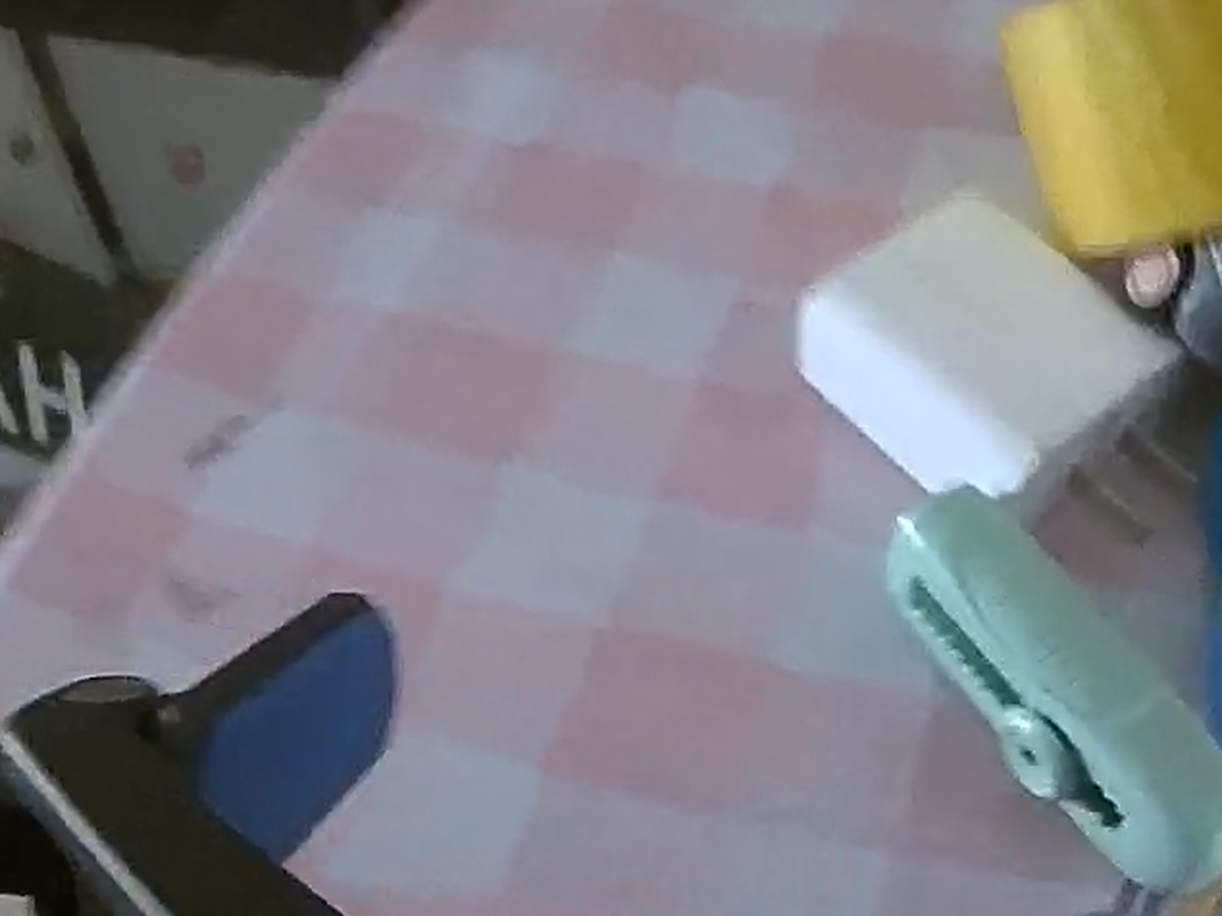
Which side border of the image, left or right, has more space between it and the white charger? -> left
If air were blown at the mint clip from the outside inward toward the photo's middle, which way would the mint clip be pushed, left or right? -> left
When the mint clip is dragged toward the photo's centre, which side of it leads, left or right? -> left
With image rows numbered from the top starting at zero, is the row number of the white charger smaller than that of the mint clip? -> yes
